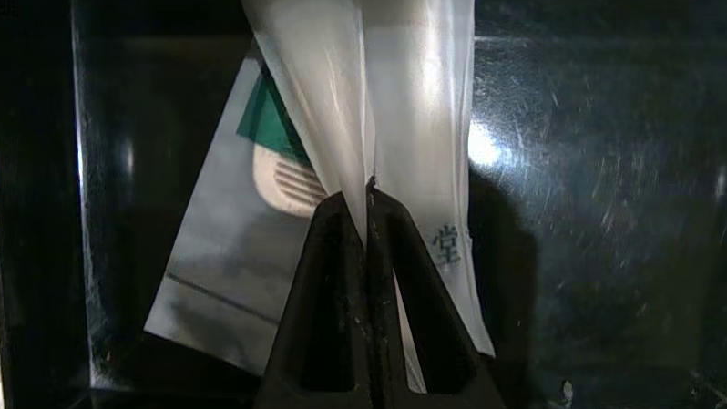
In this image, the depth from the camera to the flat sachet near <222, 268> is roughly 16.4 centimeters.
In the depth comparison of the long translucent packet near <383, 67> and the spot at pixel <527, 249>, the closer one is the long translucent packet near <383, 67>.
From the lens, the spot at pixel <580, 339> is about 16.8 centimeters away.
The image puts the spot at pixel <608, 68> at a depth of 15.8 centimeters.
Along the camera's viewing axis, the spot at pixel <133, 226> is 16.6 centimeters out.
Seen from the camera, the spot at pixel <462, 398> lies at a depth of 8.2 centimeters.
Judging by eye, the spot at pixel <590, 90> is 15.9 centimeters from the camera.
